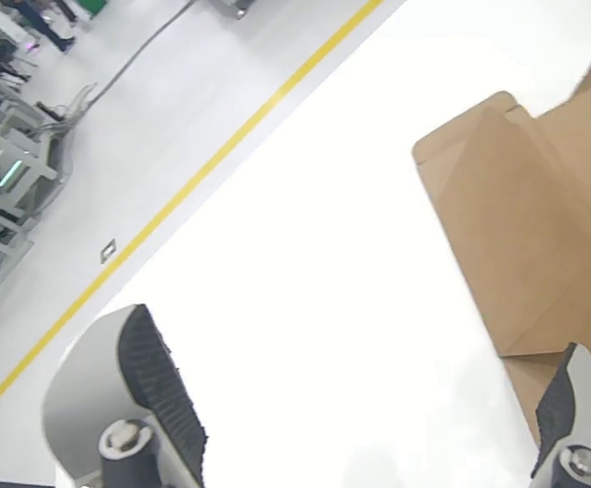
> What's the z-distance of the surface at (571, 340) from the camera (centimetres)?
14.5
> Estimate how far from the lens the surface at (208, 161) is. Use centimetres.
208.8
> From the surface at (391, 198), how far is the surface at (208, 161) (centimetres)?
188.6
